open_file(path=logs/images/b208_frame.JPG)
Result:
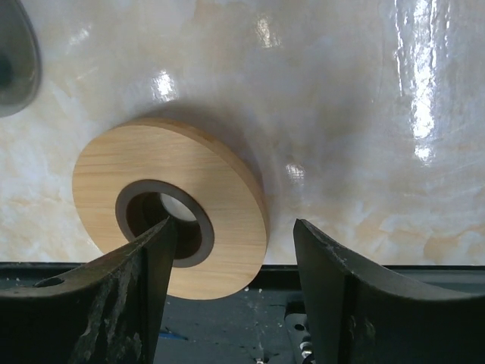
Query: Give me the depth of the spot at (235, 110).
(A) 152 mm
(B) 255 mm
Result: A
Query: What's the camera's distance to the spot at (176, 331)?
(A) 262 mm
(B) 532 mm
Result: A
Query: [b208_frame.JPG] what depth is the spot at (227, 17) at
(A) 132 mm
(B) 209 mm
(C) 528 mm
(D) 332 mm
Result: A
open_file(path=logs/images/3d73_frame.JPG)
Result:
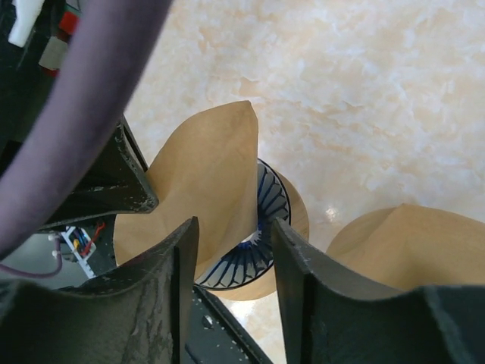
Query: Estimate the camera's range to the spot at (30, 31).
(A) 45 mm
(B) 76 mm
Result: B
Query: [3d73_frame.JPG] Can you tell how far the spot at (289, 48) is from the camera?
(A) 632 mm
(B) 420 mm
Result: B
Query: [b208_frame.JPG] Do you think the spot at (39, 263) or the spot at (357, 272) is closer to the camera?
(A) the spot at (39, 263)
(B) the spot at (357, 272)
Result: B
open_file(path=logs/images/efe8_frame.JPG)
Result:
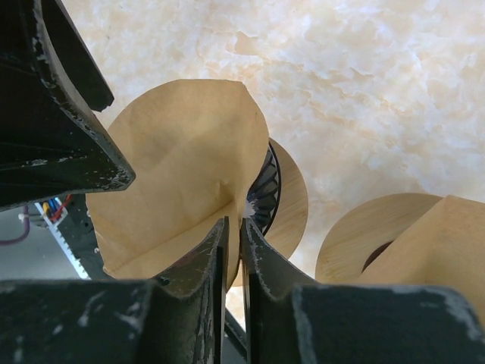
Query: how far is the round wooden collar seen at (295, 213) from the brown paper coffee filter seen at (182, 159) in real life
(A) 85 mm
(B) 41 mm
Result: A
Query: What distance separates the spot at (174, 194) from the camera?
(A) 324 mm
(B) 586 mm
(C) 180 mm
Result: C
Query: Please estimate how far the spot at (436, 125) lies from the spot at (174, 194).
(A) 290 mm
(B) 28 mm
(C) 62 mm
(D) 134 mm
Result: A
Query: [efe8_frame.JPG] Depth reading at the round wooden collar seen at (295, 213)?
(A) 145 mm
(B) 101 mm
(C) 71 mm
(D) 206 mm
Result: D
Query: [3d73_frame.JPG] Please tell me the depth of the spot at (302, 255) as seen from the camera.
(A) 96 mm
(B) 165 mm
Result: A
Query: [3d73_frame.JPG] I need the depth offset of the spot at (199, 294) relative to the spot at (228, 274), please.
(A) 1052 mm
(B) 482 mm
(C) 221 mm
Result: C
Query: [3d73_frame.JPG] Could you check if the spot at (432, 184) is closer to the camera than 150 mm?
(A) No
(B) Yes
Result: A
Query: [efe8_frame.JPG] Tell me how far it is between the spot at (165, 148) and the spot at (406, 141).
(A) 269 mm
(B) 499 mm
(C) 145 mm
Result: A
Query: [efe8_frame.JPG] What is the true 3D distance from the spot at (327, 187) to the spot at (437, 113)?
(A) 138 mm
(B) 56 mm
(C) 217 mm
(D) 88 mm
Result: A
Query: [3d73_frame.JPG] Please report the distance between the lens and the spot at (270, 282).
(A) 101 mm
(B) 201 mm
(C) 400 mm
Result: B
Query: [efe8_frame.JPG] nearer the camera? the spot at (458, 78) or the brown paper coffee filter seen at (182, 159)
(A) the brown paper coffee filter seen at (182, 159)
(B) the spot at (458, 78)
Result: A
